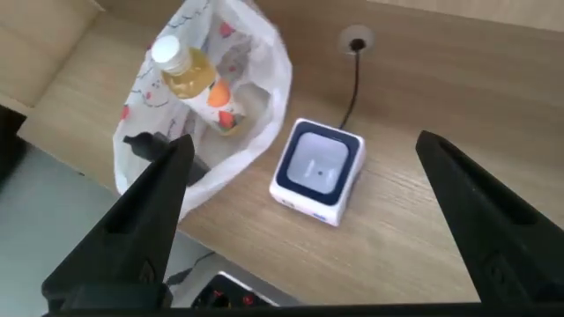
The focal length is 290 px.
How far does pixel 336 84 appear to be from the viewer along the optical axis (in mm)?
451

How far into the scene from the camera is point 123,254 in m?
0.068

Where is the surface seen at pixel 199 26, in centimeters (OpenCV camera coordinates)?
(-12.8, -20.4, 44.9)

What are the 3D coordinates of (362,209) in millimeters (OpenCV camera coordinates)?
(108, 70, 384)

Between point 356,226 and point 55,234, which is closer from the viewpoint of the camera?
point 356,226

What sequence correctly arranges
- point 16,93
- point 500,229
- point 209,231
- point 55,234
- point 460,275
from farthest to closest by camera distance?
1. point 55,234
2. point 16,93
3. point 209,231
4. point 460,275
5. point 500,229

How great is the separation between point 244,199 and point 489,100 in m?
0.368

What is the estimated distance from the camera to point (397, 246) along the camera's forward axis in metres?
0.360

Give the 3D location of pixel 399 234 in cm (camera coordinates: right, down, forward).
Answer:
(15.0, 9.9, 36.4)

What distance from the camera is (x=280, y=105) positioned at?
0.378 metres

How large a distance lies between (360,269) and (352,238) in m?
0.040

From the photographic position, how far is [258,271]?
388 mm

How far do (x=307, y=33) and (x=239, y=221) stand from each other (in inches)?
13.16

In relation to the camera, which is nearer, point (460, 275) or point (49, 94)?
point (460, 275)

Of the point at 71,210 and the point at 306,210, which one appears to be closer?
the point at 306,210

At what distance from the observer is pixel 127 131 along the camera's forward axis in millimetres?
384

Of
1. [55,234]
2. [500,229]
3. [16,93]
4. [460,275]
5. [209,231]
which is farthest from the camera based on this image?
[55,234]

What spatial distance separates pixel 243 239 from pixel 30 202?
4.863ft

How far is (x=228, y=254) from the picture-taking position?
404 mm

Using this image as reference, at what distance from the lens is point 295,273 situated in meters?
0.376

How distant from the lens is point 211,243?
415 millimetres

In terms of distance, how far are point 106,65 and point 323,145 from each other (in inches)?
19.78

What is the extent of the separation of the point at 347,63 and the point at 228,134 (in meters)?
0.220
